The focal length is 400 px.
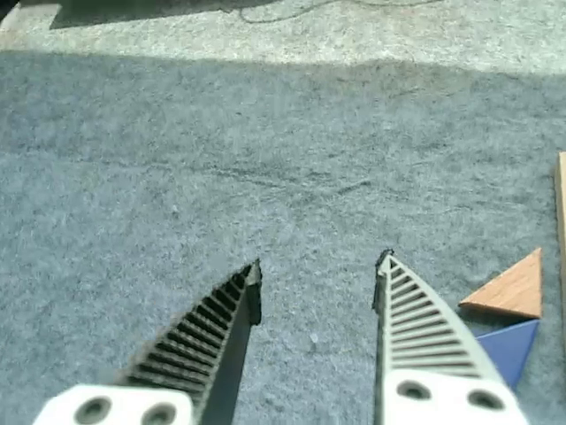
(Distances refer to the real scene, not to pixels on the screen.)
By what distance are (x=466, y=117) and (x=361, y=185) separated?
0.08 meters

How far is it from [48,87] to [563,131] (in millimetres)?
405

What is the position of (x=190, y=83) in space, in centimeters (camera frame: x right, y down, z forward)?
(-7.5, -10.4, 32.4)

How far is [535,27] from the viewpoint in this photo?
27.2 centimetres

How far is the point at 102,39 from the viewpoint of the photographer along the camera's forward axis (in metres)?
0.38

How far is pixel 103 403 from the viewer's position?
7.3 centimetres

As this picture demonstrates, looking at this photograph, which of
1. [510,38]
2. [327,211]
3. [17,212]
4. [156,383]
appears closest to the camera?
[156,383]

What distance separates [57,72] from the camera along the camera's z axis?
373 mm

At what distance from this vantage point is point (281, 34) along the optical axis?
0.33 meters

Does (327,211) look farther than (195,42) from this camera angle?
No

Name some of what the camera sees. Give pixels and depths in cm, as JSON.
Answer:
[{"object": "brown triangle", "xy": [508, 293], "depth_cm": 18.8}]

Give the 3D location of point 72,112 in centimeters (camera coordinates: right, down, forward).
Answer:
(-17.8, -8.4, 33.9)

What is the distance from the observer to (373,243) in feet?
0.74

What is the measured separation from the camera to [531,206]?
8.45 inches

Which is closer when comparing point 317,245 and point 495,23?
point 317,245

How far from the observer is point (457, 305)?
0.20 m

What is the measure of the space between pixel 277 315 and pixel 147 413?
0.15 metres

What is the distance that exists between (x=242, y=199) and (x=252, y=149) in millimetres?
39
